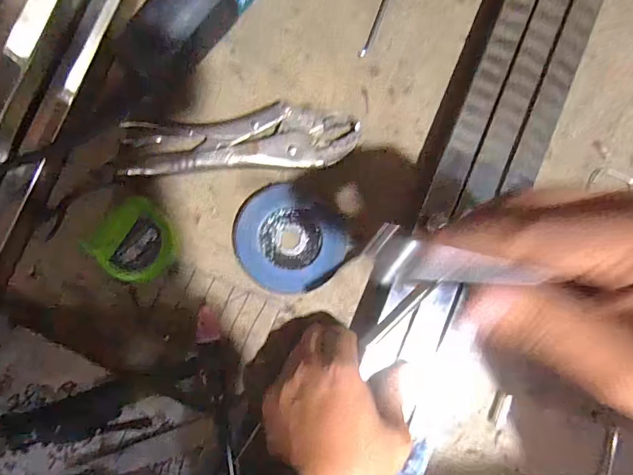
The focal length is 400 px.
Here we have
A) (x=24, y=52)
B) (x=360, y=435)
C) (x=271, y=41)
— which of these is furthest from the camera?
(x=271, y=41)

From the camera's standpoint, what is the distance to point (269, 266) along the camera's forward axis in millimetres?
358

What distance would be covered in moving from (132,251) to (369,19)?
300 mm

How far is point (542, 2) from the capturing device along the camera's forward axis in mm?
359

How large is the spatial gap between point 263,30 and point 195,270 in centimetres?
23.1

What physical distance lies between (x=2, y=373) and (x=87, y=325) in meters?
0.082

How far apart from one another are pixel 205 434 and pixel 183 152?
0.812ft

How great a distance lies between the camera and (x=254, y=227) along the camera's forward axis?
35.7 cm

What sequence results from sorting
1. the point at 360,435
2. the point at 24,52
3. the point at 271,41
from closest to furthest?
the point at 360,435, the point at 24,52, the point at 271,41

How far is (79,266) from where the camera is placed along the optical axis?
35.0cm

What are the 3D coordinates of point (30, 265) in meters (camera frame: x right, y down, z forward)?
(-0.256, 0.025, 0.345)

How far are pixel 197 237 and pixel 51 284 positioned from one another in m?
0.137

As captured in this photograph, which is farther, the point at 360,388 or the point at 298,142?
the point at 298,142

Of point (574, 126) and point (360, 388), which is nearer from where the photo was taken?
point (360, 388)

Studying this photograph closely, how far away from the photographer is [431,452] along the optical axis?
1.176 feet

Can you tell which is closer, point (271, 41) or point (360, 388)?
point (360, 388)

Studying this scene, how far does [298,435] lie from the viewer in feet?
0.899

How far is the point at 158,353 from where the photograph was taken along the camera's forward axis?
34.8cm

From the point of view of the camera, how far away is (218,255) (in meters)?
0.361

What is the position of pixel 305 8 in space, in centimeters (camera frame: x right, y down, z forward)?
(-1.2, -21.3, 37.7)

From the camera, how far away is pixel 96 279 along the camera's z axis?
1.146ft

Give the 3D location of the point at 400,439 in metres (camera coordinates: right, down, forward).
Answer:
(0.056, 0.137, 0.278)

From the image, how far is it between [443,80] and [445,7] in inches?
2.83
